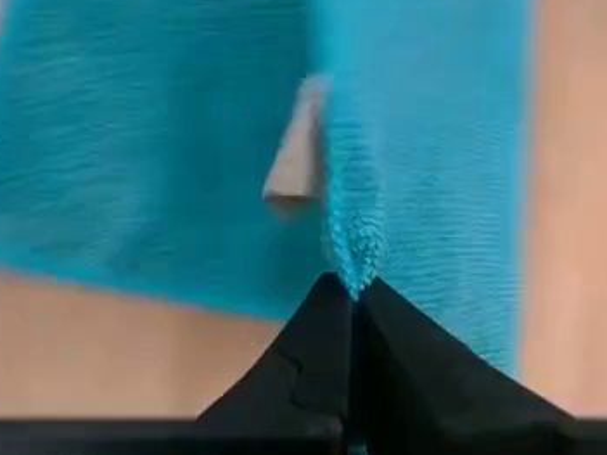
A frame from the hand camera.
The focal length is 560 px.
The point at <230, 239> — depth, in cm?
around 16.9 cm
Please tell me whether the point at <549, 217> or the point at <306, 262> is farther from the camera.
the point at <549, 217>
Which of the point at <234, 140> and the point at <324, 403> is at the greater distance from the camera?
the point at <234, 140>
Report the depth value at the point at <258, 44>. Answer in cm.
around 17.1 cm
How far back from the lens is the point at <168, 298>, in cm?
around 16.4 cm
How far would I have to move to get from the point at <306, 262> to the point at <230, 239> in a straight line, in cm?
around 2.4 cm
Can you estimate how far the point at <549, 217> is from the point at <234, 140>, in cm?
around 11.6 cm
